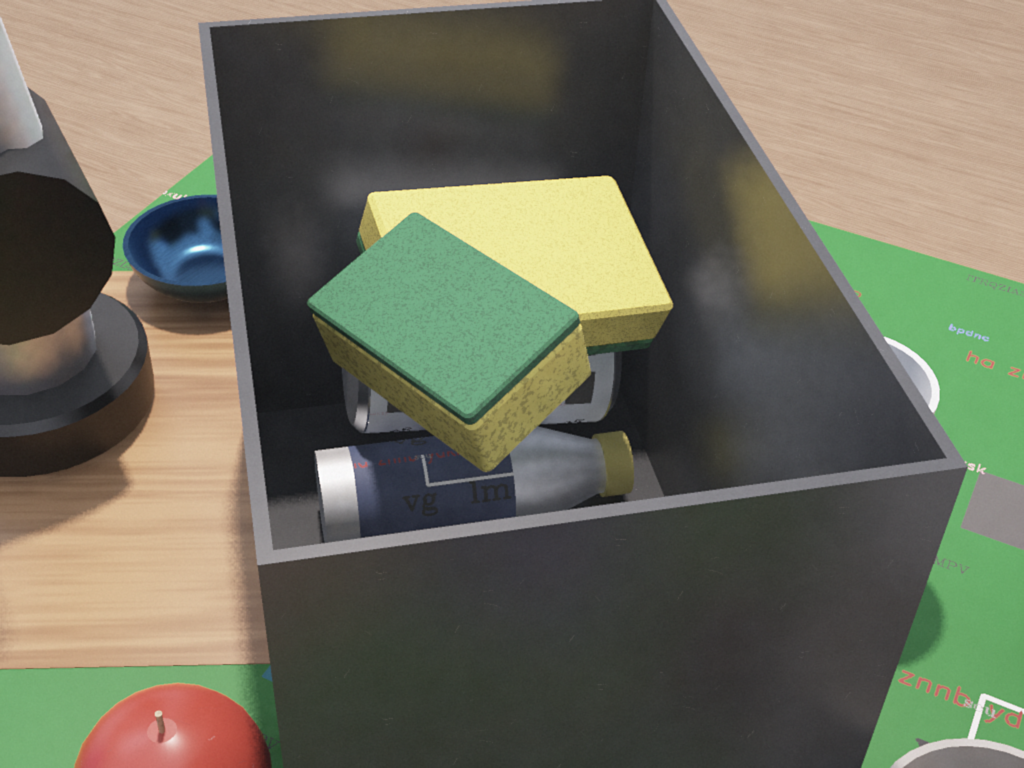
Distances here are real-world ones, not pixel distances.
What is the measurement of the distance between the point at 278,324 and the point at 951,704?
14.04 inches

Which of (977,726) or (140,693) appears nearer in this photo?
(140,693)

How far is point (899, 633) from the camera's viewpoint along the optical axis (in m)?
0.446

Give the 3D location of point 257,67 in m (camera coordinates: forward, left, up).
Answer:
(0.593, 0.108, 0.134)

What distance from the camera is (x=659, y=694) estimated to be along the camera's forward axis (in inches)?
17.32

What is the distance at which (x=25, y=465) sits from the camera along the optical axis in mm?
675

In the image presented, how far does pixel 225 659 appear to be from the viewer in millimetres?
608

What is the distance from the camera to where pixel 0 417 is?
665 mm

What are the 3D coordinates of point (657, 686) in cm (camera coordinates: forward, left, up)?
(43.7, -4.5, -9.4)

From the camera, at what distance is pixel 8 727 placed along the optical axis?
57.9 cm

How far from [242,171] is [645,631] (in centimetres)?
31.2

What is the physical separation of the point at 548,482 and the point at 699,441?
7.2cm

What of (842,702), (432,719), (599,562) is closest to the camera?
(599,562)

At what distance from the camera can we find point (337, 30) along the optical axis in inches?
23.22

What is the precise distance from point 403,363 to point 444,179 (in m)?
0.195

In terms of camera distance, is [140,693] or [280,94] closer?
[140,693]

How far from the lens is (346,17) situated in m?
0.587

